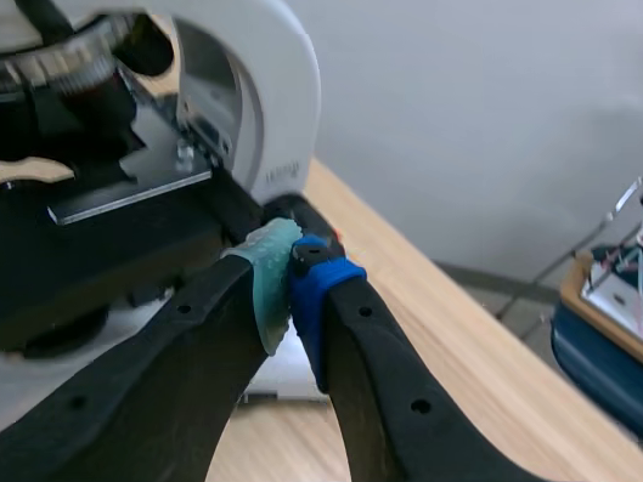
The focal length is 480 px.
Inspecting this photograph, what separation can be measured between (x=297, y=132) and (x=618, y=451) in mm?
398

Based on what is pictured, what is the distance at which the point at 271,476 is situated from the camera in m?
0.32

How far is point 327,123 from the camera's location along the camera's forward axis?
1155 mm

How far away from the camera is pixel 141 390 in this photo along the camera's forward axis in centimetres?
7.1

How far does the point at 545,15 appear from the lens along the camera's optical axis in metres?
0.96

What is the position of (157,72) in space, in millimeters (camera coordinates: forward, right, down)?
(198, -68, -70)

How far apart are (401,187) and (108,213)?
1.15 meters

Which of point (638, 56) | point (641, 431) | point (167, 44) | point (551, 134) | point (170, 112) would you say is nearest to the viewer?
point (167, 44)

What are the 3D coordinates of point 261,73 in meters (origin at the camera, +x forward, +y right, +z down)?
(0.204, -0.025, -0.072)

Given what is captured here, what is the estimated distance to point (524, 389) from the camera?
423 millimetres

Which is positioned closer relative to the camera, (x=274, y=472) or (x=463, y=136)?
(x=274, y=472)

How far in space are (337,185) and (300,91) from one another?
0.32 m

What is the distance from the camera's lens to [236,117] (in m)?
0.23

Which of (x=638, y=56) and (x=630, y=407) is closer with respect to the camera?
(x=630, y=407)

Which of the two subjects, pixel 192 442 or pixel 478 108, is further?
pixel 478 108

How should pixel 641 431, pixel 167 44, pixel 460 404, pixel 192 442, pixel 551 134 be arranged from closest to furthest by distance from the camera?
pixel 192 442
pixel 167 44
pixel 460 404
pixel 641 431
pixel 551 134

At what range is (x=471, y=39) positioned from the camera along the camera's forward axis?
100.0 cm

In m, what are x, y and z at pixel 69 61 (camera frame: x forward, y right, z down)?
(0.147, -0.077, -0.055)

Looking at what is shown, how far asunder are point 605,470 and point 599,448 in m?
0.02

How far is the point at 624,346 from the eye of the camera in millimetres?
929

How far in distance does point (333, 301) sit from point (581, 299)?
1032 millimetres

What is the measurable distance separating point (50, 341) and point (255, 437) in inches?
5.95

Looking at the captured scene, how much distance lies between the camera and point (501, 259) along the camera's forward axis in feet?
4.83
